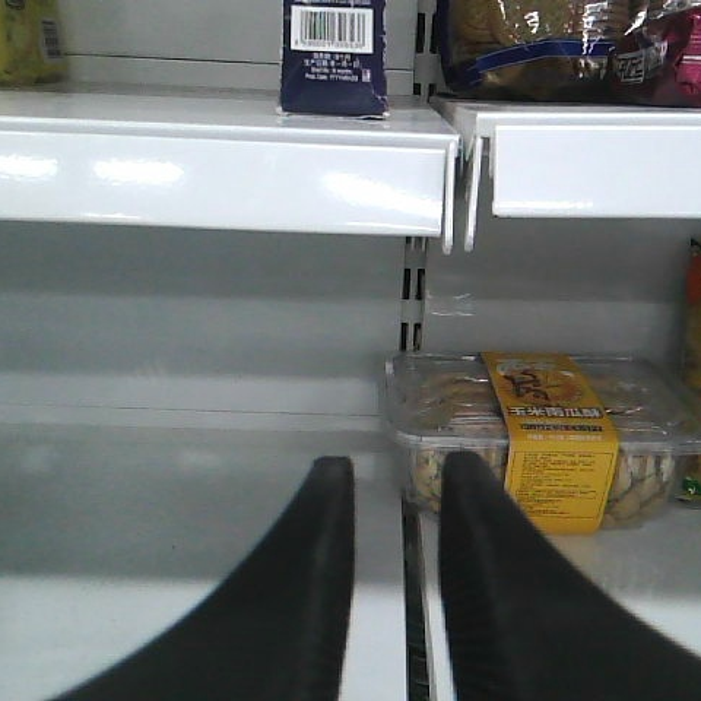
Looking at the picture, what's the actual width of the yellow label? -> Roughly 7.5cm.
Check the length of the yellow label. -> Approximately 14.7cm.
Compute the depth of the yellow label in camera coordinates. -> I'd say 48.1cm.
